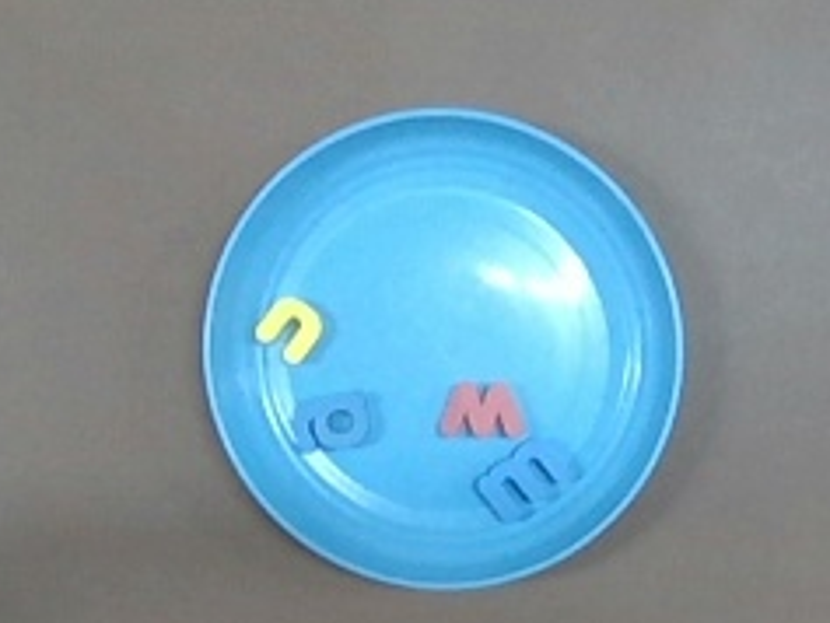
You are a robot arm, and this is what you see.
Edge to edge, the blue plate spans 0.198 m.
